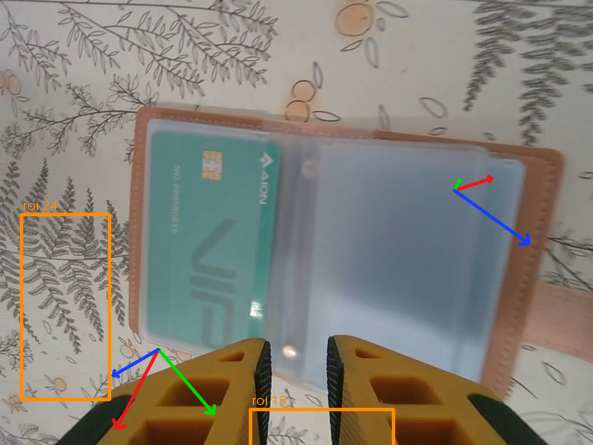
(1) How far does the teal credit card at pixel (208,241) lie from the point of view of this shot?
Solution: 146 mm
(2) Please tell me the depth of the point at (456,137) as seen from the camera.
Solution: 122 mm
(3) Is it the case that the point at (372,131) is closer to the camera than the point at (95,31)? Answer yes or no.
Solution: yes
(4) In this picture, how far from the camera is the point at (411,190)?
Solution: 122 mm
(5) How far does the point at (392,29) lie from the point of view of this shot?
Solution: 123 mm
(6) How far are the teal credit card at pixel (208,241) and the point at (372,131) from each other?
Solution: 76 mm
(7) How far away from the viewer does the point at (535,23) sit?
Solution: 111 mm
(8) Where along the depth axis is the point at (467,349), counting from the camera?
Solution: 124 mm
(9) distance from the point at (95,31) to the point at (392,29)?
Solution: 130 mm
